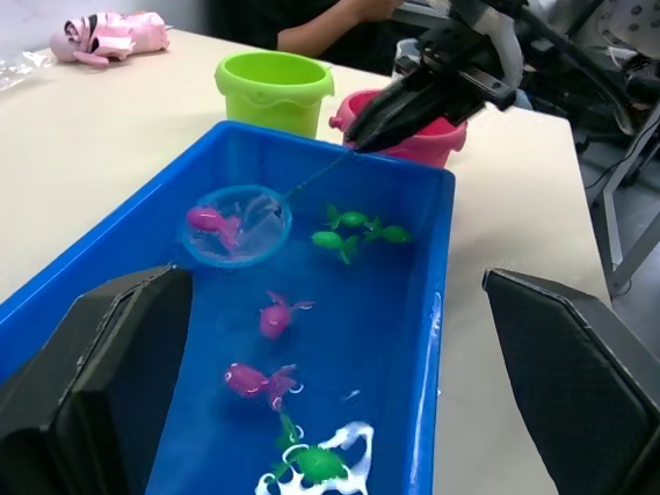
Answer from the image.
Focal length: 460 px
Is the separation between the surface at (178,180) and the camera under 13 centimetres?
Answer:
No.
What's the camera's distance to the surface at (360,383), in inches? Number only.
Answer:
9.5
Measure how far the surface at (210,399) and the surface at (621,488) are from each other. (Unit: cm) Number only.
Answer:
20.0
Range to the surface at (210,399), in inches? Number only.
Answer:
8.9
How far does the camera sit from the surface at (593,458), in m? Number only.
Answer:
0.063
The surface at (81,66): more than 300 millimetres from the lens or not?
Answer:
Yes.
